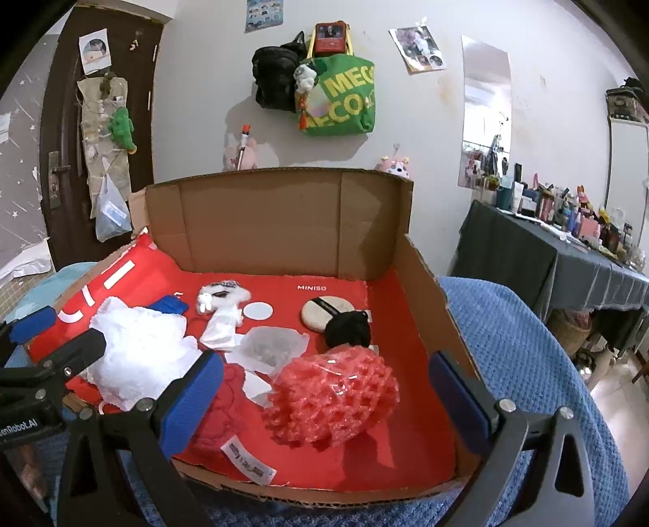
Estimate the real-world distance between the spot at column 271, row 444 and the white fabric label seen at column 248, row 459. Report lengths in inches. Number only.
1.2
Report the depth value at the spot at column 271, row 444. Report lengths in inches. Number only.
5.2
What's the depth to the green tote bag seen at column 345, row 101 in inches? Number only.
31.6
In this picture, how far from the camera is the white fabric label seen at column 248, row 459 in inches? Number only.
4.0
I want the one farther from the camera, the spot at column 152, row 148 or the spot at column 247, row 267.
spot at column 152, row 148
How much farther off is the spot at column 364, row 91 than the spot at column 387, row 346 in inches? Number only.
22.4
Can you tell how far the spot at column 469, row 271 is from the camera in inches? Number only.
42.3
